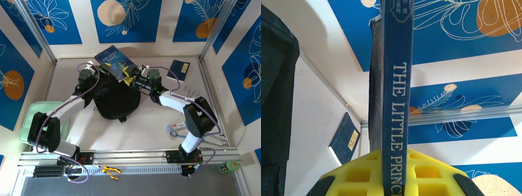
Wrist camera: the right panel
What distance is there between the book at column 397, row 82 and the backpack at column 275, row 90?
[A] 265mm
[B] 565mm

[A]

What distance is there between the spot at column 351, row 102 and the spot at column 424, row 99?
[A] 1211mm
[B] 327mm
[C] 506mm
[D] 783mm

[B]

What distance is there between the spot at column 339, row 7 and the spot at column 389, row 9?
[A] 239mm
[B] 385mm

[B]

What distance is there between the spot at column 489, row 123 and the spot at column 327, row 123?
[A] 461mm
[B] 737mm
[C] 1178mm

[B]

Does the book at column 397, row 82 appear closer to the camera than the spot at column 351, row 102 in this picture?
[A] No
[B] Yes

[B]

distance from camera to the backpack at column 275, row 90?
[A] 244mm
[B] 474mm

[A]

